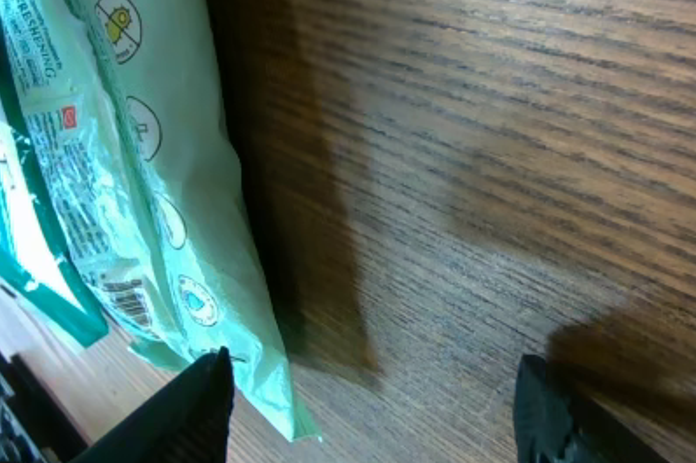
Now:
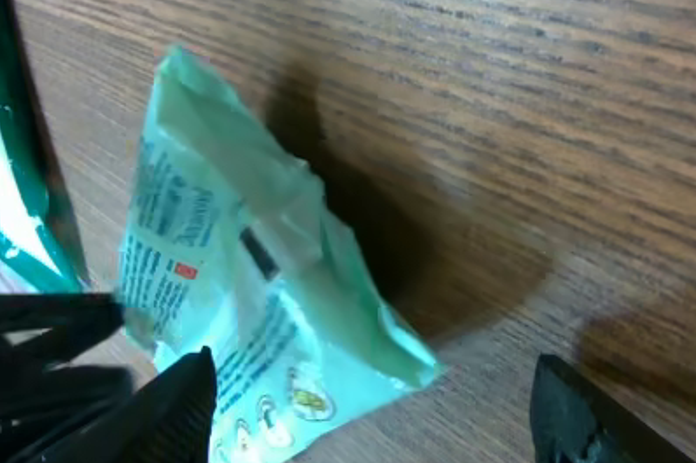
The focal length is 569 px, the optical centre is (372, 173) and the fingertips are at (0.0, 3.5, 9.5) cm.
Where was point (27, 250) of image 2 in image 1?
[47, 284]
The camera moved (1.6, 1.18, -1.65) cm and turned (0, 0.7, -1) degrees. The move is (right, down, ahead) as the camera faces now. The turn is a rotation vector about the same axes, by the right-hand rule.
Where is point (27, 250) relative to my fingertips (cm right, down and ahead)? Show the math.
Match in image 1: (47, 284)
Lens distortion: small
Corrected for the turn = (47, 284) rotated by (0, -0.7, 1) degrees = (36, 279)
Parallax in y = 279 - 250 = 29 px
Pixels from centre = 279 - 173 = 106 px
Depth = (focal length * move down - pixels from centre * move ahead) / parallax = (569 * 1.18 - 106 * (-1.65)) / 29 = (671.42 - (-174.9)) / 29 = 846.32 / 29 = 29.2 cm
Right of the camera: about -17.9 cm
Down from the camera: about 4.0 cm
Offset = (right, down, depth) - fingertips = (-17.9, 4.0, 29.2) - (0.0, 3.5, 9.5) = (-17.9, 0.5, 19.7) cm
If I closed now, would that point be between the fingertips? no
